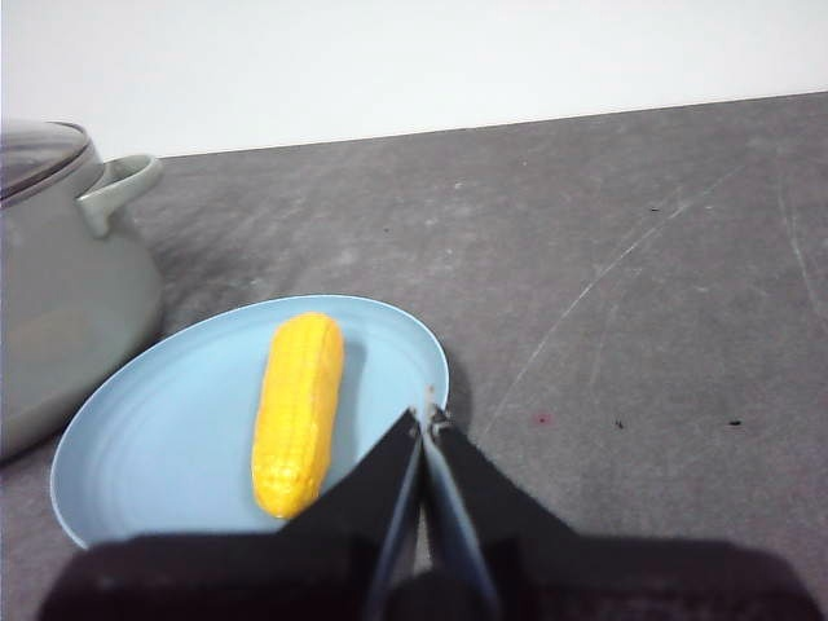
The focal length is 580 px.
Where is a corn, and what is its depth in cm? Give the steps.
Position in the image: (300, 387)
Opposite edges: (259, 409), (333, 419)
Size in the image = √((333 - 259)² + (419 - 409)²) = 75 px
True size ≈ 3.6 cm
Distance from the camera = focal length × true size / size in the image = 580 × 3.6 / 75 = 27.8 cm
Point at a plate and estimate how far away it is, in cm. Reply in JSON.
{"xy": [153, 453], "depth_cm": 30.9}
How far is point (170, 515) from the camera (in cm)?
27.2
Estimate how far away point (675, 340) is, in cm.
33.7
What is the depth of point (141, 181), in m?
0.335
